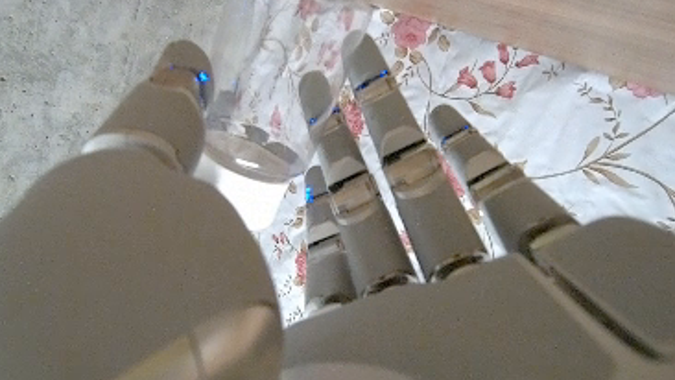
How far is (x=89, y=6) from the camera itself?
662 mm

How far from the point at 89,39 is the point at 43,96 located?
120mm

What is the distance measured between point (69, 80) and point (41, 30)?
0.273 feet

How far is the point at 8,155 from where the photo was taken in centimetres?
66.9

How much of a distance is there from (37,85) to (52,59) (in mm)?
47

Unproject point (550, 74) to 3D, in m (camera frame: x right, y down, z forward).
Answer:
(0.241, -0.121, 0.490)

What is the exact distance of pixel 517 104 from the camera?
51.2 cm

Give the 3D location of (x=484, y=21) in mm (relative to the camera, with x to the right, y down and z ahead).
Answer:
(150, -161, 440)

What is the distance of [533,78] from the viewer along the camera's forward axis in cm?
50.0

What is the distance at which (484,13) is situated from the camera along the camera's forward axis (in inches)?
16.18

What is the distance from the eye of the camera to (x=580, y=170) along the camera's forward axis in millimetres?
476

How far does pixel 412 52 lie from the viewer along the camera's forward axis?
600 mm

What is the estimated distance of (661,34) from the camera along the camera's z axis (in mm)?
283

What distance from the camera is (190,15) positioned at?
79.3cm

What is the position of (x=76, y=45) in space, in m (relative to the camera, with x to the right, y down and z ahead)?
(-0.449, -0.228, 0.672)
